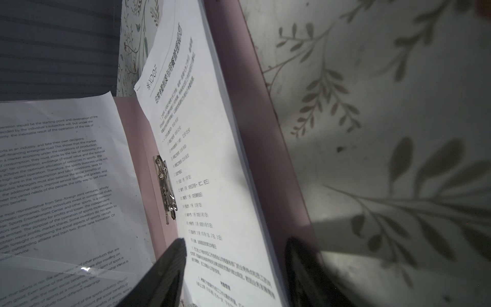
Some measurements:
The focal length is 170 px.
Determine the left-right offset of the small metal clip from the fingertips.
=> Left by 0.103 m.
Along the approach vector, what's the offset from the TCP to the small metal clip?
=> 0.146 m.
